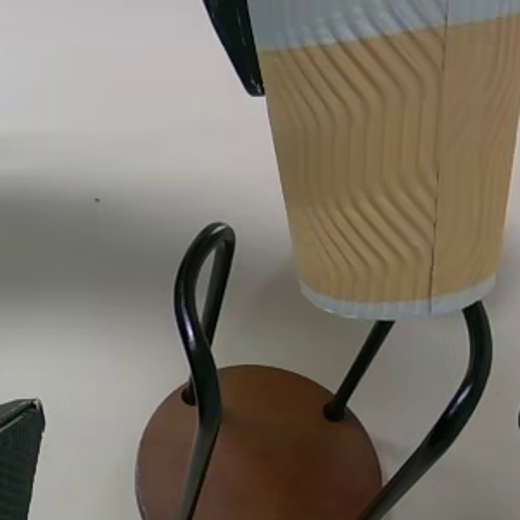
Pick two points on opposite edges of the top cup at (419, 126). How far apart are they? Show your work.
Physical size ≈ 5.8 cm
Edge pixels: (272, 126), (515, 126)
Apparent size = 515 − 272 = 243 px
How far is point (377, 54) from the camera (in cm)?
14.5
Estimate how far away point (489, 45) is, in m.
0.145
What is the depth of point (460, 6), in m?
0.139
